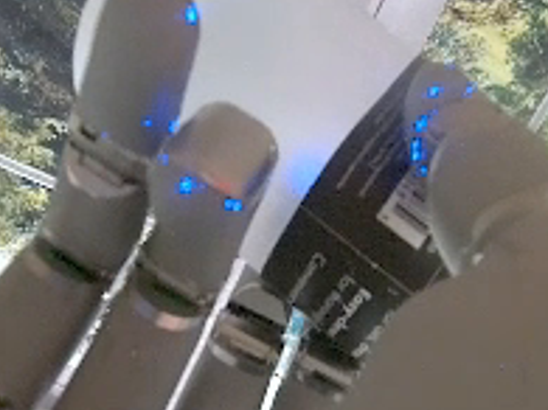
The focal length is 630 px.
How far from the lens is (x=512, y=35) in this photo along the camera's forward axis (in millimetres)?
519

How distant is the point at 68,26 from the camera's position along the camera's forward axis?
54.2 centimetres

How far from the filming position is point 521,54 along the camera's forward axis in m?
0.52

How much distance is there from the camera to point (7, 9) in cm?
54.0
